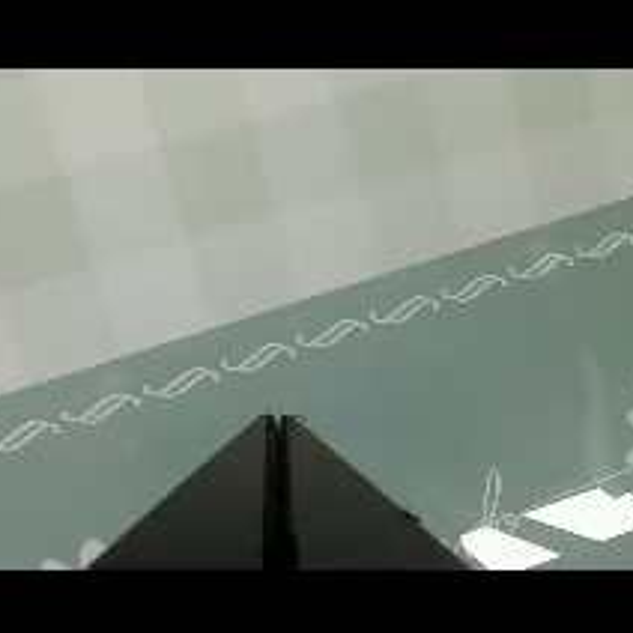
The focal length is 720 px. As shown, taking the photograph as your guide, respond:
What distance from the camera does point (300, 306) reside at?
1.033 feet

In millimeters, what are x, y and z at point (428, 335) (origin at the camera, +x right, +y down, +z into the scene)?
(51, 9, 332)

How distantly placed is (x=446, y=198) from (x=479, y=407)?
100mm

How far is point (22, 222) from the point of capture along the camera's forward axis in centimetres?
28.0

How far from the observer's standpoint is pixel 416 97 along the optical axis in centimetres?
31.8

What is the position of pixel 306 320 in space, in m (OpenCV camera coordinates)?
(-0.005, 0.002, 0.316)

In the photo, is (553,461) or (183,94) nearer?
(183,94)

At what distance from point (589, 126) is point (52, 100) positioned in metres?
0.24

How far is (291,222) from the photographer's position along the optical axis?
0.31 meters

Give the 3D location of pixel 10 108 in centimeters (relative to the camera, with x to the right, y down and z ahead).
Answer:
(-11.8, -8.0, 27.4)

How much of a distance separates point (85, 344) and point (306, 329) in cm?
9.4

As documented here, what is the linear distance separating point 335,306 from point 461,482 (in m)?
0.11

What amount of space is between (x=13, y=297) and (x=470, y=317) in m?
0.20

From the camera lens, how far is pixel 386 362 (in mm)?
328

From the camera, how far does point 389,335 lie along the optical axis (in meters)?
0.33

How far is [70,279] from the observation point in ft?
0.94

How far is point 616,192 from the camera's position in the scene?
1.149 ft

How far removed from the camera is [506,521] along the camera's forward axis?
353mm

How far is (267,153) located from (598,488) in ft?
0.76
